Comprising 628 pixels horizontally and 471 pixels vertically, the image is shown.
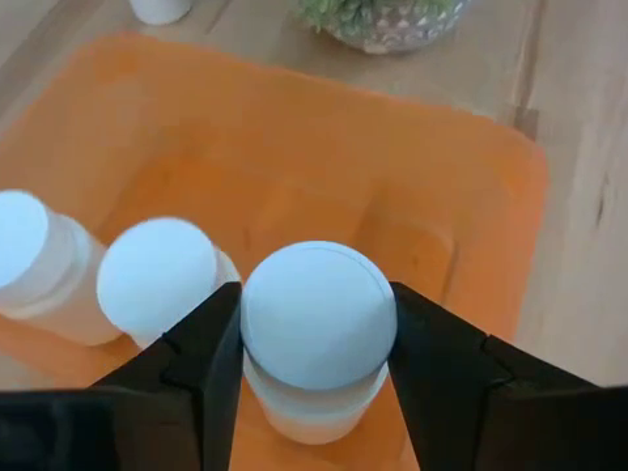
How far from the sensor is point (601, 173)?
0.213m

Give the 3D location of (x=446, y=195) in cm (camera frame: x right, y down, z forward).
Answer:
(5.6, -1.7, 18.5)

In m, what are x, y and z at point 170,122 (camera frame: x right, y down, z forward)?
(-0.073, -0.058, 0.212)

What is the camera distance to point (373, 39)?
22.7 centimetres

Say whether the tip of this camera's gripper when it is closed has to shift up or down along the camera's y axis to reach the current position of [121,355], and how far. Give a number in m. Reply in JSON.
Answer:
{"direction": "down", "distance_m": 0.032}

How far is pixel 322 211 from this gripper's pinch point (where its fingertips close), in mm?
101

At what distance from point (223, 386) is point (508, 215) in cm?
12.8

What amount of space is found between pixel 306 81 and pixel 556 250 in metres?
0.132

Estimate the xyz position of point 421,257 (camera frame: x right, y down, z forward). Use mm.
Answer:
(48, 10, 195)

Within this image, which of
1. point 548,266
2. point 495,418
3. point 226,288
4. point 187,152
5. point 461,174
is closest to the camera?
point 495,418

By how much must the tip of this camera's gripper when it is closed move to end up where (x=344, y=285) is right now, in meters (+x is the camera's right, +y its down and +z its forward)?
(0.005, -0.007, -0.013)

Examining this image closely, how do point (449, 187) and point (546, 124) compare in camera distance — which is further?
point (546, 124)

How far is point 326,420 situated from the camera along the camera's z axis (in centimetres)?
10.5

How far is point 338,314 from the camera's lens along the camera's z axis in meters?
0.094

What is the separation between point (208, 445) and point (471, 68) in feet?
0.793

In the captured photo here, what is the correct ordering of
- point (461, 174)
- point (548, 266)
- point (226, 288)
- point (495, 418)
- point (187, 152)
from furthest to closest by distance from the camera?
point (187, 152) > point (548, 266) > point (461, 174) > point (226, 288) > point (495, 418)

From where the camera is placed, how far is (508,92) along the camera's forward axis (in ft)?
0.777

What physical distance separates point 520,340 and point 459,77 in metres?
0.145

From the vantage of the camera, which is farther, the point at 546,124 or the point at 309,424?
the point at 546,124

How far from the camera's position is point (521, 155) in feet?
0.472

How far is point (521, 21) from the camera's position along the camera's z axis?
0.261 metres

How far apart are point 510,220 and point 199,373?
0.448 ft

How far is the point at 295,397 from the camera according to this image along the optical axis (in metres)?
0.092

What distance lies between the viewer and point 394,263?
19.4cm

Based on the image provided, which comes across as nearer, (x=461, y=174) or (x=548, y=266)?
(x=461, y=174)

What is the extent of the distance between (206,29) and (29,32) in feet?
0.416

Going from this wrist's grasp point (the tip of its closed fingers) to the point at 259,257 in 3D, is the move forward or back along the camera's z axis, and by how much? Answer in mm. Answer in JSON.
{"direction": "forward", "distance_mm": 87}
